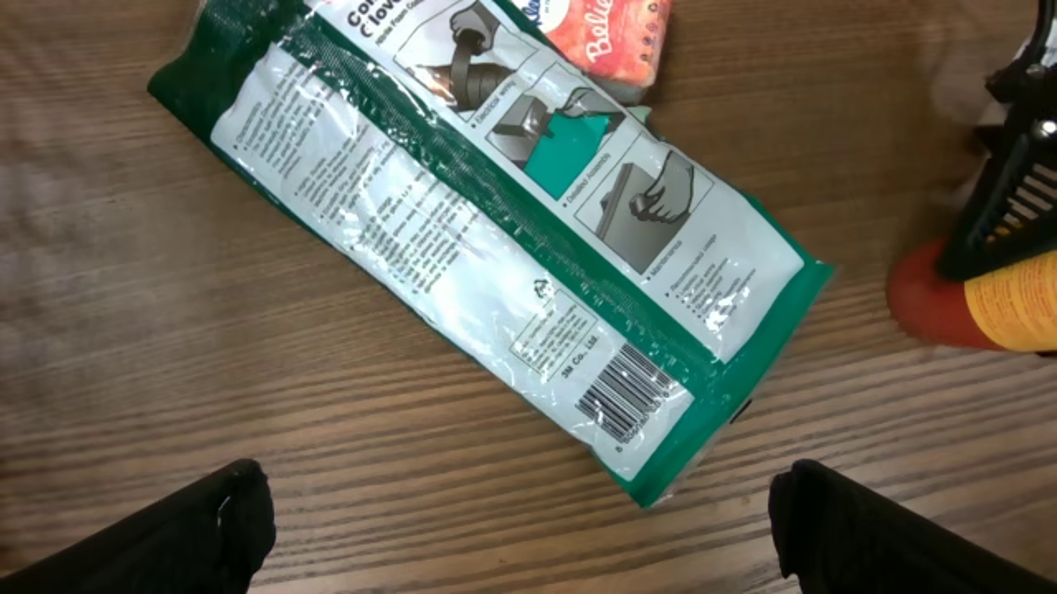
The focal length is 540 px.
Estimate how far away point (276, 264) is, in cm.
24.6
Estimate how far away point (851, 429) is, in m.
0.282
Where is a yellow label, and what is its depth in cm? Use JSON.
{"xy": [1011, 296], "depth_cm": 22.7}
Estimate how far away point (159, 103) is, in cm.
24.3
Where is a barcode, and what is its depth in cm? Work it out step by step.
Position in the image: (630, 390)
Opposite edges: (600, 427), (652, 363)
Apparent span = √((652 - 600)² + (427 - 363)²) = 82 px
Physical span ≈ 3.6 cm
Depth = focal length × physical span / apparent span = 540 × 3.6 / 82 = 23.7 cm
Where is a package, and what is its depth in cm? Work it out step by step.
Position in the image: (578, 254)
Opposite edges: (400, 296), (582, 74)
Apparent span = √((582 - 400)² + (296 - 74)²) = 287 px
Physical span ≈ 12.1 cm
Depth = focal length × physical span / apparent span = 540 × 12.1 / 287 = 22.8 cm
